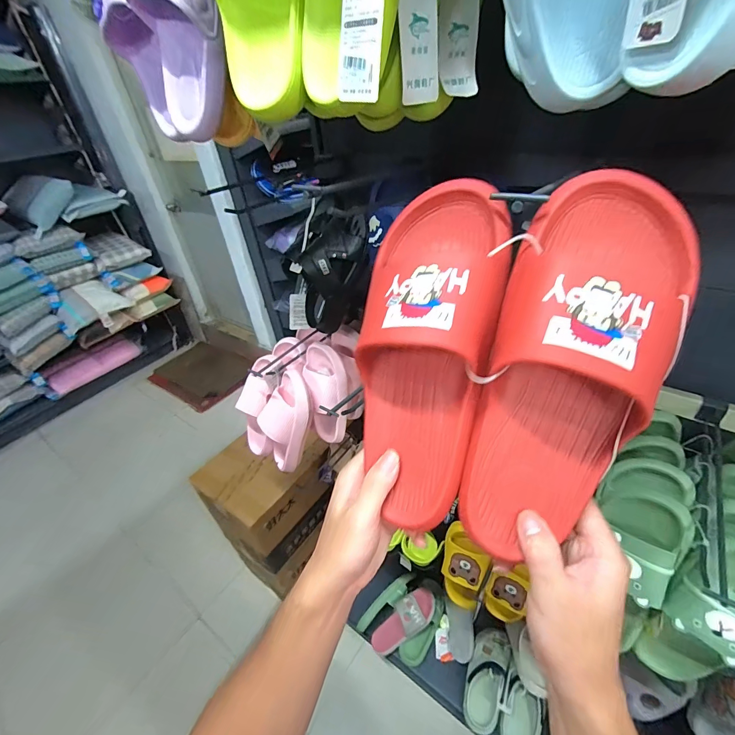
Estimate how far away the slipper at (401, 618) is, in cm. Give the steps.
Opposite edges: (371, 645), (434, 597)
Physical span across the view ≈ 26.6 cm
Span in the image = √((434 - 371)² + (645 - 597)²) = 79 px
Focal length ≈ 360 px
Distance from the camera = focal length × physical span / span in the image = 360 × 26.6 / 79 = 121.2 cm
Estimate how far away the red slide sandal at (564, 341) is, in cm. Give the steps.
Opposite edges: (629, 170), (511, 562)
Physical span across the view ≈ 27.0 cm
Span in the image = √((629 - 511)² + (562 - 170)²) = 409 px
Distance from the camera = focal length × physical span / span in the image = 360 × 27.0 / 409 = 23.8 cm
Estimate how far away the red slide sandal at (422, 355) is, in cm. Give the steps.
Opposite edges: (470, 178), (388, 524)
Physical span across the view ≈ 26.7 cm
Span in the image = √((470 - 388)² + (524 - 178)²) = 356 px
Distance from the camera = focal length × physical span / span in the image = 360 × 26.7 / 356 = 27.0 cm
